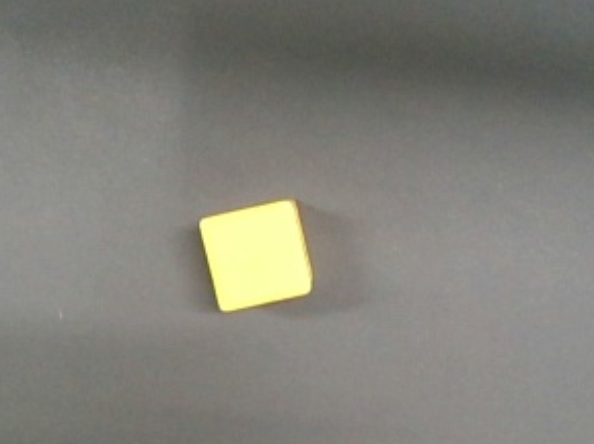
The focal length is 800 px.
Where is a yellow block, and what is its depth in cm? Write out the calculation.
Position in the image: (255, 245)
Edges: (246, 207), (267, 302)
Apparent size = √((267 - 246)² + (302 - 207)²) = 97 px
Actual size ≈ 5.0 cm
Distance from the camera = focal length · actual size / apparent size = 800 · 5.0 / 97 = 41.2 cm
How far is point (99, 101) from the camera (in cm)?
45.4
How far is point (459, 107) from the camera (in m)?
0.449
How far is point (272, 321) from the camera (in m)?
0.472
